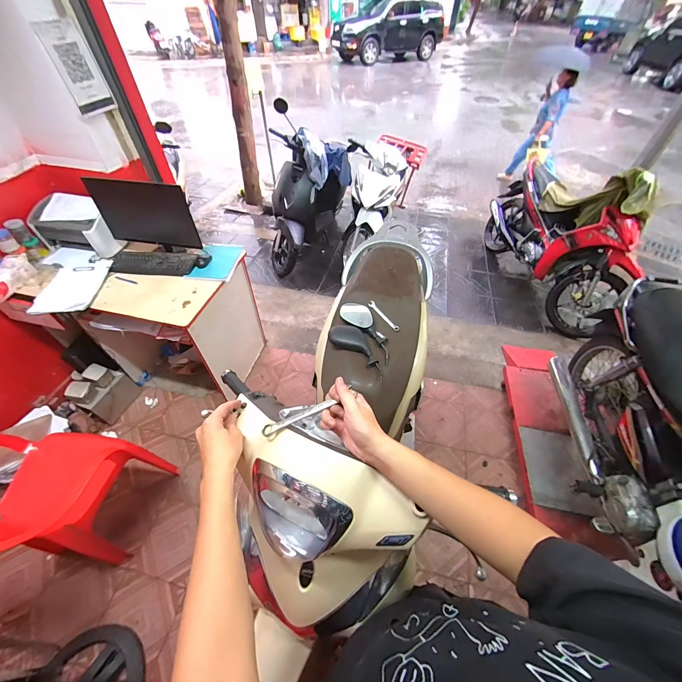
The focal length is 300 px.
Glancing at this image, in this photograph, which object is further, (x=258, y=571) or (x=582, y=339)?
(x=582, y=339)

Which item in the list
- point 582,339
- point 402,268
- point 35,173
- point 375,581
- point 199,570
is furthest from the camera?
point 582,339

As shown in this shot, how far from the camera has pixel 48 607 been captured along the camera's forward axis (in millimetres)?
1180

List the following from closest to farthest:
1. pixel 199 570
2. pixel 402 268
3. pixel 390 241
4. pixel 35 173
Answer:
1. pixel 199 570
2. pixel 402 268
3. pixel 390 241
4. pixel 35 173

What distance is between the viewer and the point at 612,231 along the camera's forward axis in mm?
1982

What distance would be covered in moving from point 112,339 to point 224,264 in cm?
84.2

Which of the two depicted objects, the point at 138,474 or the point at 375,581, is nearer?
the point at 375,581

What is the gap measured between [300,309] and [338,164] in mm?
1265

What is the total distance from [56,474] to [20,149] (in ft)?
4.745

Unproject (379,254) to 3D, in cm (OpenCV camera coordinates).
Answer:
(15.4, -34.3, 118.0)

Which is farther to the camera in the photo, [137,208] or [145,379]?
[145,379]

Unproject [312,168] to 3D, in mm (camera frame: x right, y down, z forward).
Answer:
(-220, -1306, 2258)

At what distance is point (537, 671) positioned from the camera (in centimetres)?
22.0

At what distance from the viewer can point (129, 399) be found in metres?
1.731

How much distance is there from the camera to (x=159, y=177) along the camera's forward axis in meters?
1.627

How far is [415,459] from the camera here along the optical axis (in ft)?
1.416

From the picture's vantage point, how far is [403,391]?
41.56 inches

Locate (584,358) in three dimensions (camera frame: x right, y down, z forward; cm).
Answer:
(128.0, 9.0, 156.5)

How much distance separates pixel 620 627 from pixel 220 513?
16.80 inches

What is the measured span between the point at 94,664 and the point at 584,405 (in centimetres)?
224.0

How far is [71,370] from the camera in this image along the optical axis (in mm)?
1696

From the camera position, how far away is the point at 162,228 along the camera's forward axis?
139.1 centimetres

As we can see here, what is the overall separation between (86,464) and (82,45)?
64.43 inches
